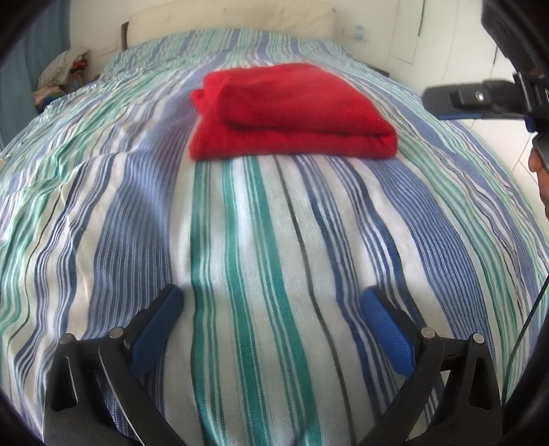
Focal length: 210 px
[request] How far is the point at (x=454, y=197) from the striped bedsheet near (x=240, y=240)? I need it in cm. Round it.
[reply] 21 centimeters
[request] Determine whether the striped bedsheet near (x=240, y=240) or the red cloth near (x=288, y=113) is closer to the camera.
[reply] The striped bedsheet
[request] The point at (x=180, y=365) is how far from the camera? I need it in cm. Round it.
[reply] 7 centimeters
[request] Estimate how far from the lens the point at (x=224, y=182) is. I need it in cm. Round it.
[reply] 14 centimeters
